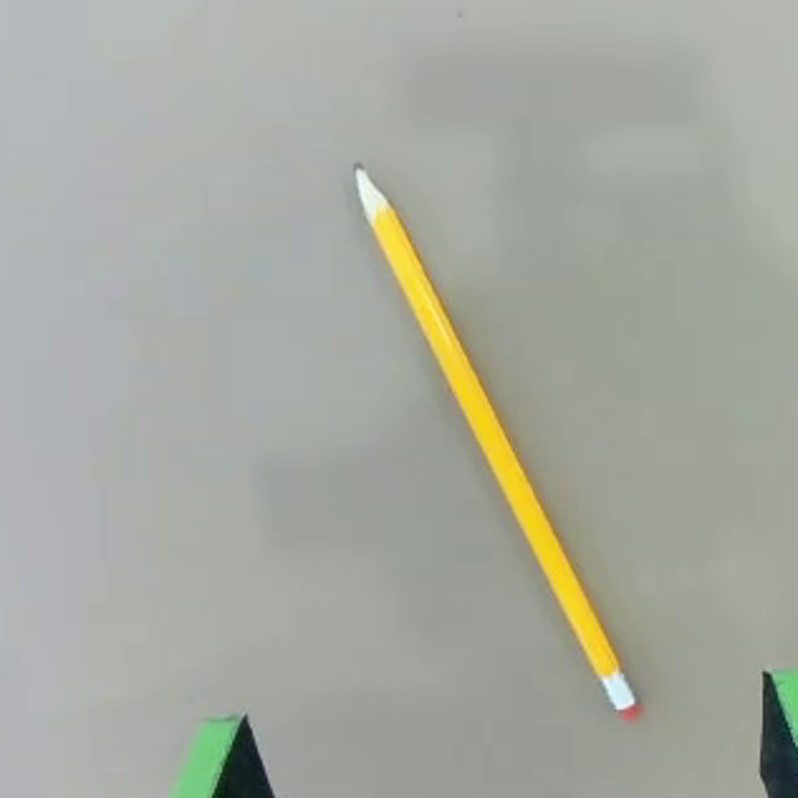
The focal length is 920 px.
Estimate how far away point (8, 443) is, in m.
0.29
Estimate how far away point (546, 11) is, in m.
0.23
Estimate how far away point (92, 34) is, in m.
0.25
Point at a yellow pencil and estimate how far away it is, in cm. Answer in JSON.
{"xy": [382, 215], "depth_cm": 24.8}
